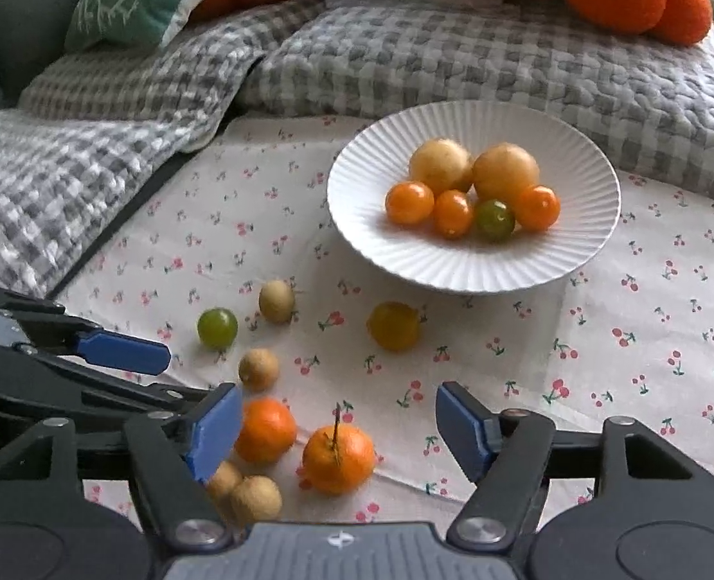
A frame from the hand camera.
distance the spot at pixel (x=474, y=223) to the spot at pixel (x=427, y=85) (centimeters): 17
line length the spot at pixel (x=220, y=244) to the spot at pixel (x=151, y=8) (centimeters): 35
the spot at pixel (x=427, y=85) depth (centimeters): 41
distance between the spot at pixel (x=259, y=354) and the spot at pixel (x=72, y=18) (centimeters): 69
